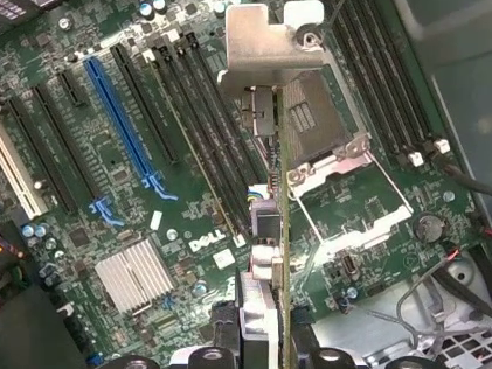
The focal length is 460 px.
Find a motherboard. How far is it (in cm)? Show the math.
Position in the image: (103, 143)
Opposite edges: (25, 244), (404, 36)
Apparent span = sqrt((404 - 25)**2 + (244 - 36)**2) = 432 px
Actual span ~ 30.7 cm
Distance = focal length * actual span / apparent span = 460 * 30.7 / 432 = 32.7 cm
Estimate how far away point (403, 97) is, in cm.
32.6
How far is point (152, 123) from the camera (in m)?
0.32
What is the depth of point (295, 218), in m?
0.34
